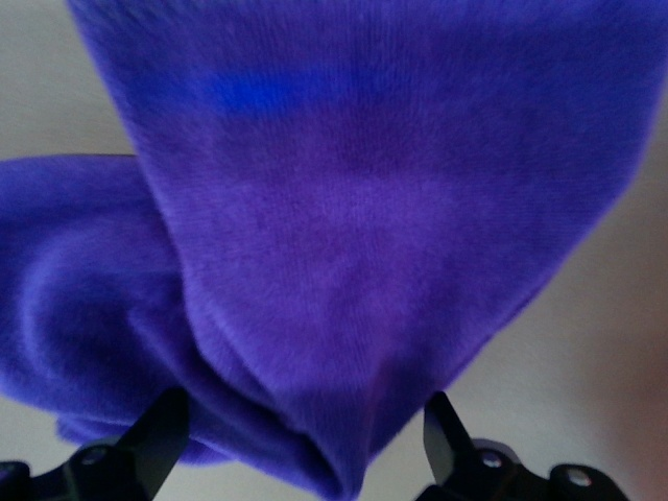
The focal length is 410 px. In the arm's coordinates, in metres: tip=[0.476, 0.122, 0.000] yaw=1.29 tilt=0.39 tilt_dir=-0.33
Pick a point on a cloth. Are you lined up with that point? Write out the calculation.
Cloth: at (344, 230)
Where the gripper would land: (310, 399)
Offset right in the image ≈ 0.014 m
Offset up in the image ≈ 0.082 m
Image right, in the arm's axes = (cos(yaw), sin(yaw)) = (cos(1.29), sin(1.29)) = (0.277, 0.961)
Image up, in the arm's axes = (-sin(yaw), cos(yaw)) = (-0.961, 0.277)
Move = offset right · image right + offset up · image up = 0.014 · (0.277, 0.961) + 0.082 · (-0.961, 0.277) = (-0.075, 0.036) m
Goal = tip + move = (0.476, 0.122) + (-0.075, 0.036) = (0.401, 0.158) m
Distance to move = √((-0.075)² + 0.036²) = 0.083 m
Lined up (within 0.02 m)? 0.083 ≥ 0.02, so no
